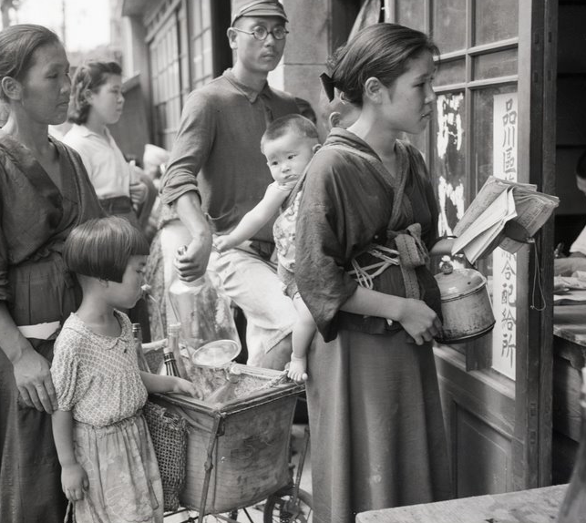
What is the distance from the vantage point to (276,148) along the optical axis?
3.37 metres

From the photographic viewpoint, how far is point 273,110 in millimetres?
3911

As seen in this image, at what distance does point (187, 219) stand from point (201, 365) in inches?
24.7

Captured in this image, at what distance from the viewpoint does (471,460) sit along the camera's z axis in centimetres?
345

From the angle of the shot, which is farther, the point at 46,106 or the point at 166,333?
the point at 166,333

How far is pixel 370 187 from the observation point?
8.29ft

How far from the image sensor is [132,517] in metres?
2.69

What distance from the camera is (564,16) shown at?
20.2ft

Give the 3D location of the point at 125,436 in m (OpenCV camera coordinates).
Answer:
(-0.53, 0.56, 2.71)

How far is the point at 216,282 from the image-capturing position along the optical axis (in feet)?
13.7

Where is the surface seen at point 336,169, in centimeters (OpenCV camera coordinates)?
(13, -27, 248)

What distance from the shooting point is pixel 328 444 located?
8.86ft

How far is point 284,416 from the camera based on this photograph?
2.91 meters

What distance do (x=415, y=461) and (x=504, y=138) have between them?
1196 mm

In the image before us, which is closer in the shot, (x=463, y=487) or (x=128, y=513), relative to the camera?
(x=128, y=513)

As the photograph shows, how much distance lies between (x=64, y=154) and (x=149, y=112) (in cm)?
1167

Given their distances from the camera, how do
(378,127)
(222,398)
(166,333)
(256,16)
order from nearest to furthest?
(378,127)
(222,398)
(256,16)
(166,333)

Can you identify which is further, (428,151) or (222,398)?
(428,151)

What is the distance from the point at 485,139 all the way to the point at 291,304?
1.10 metres

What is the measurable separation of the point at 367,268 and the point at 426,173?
1.38 ft

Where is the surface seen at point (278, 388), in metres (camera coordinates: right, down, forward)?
(-0.05, 0.42, 2.82)

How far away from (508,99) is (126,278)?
57.7 inches

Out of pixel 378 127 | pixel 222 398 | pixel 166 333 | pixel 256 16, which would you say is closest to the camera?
pixel 378 127
